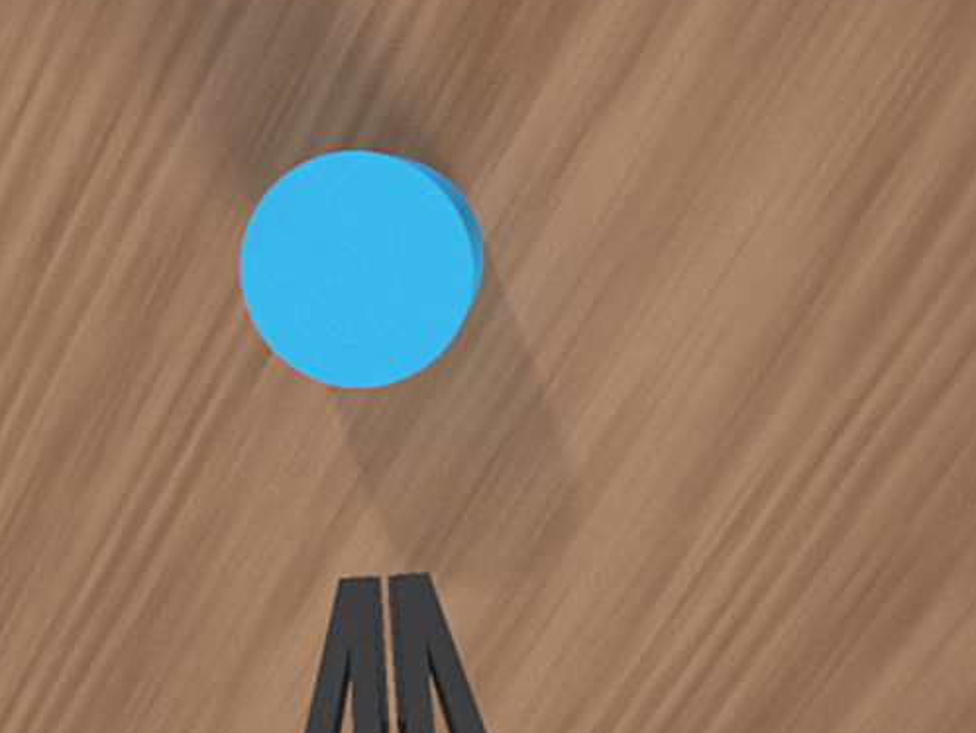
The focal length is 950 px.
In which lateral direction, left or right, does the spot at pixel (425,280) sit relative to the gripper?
right
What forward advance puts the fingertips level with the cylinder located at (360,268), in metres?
approx. 0.063 metres
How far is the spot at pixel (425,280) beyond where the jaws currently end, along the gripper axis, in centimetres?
approx. 6.0 centimetres
